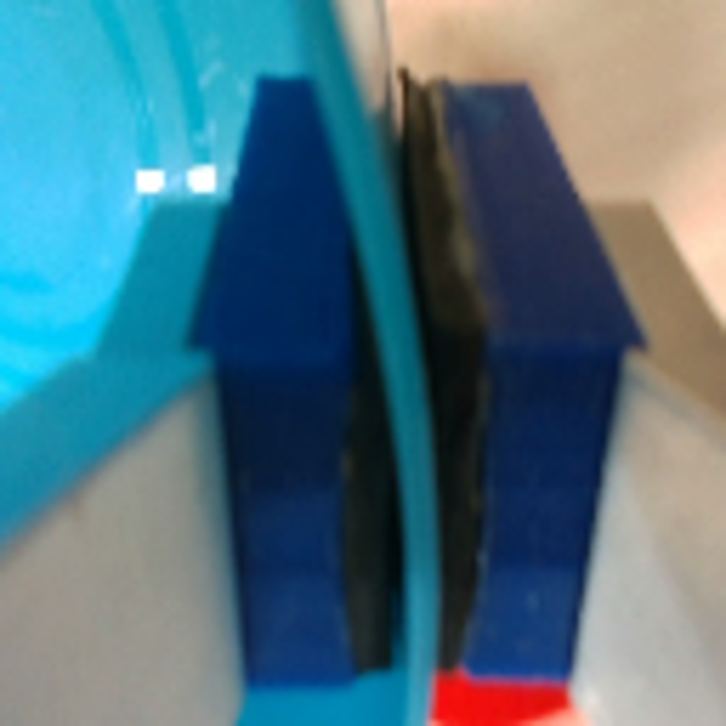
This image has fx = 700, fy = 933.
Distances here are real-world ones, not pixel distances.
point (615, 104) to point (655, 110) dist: 1.3 cm
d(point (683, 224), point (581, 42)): 6.1 cm
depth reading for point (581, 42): 18.4 cm
